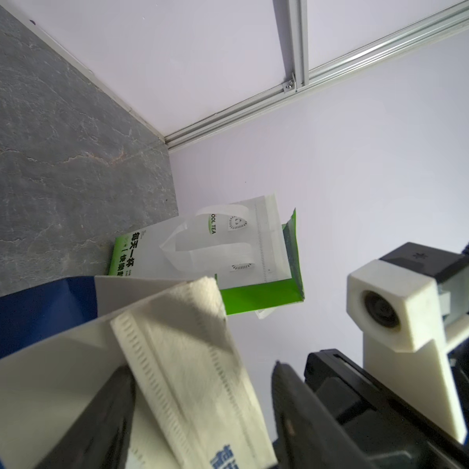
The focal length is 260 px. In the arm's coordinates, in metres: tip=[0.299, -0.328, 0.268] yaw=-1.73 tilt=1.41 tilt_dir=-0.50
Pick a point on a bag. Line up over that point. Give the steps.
Bag: at (232, 243)
Spot straight below the gripper: (198, 380)
Offset right in the picture ≈ 0.153 m
Offset up in the picture ≈ 0.182 m
Picture right, in the arm's axes = (cos(yaw), sin(yaw)) = (cos(-1.73), sin(-1.73)) = (-0.159, -0.987)
Picture up, in the arm's axes = (-sin(yaw), cos(yaw)) = (0.987, -0.159)
Move = offset right × picture right + offset up × picture up = 0.153 × (-0.159, -0.987) + 0.182 × (0.987, -0.159) = (0.155, -0.180) m
Target = tip + move = (0.299, -0.328) + (0.155, -0.180) = (0.454, -0.508) m
Distance to move = √(0.155² + (-0.180)²) = 0.238 m
Lined up to begin with (within 0.02 m)? 0.238 ≥ 0.02, so no
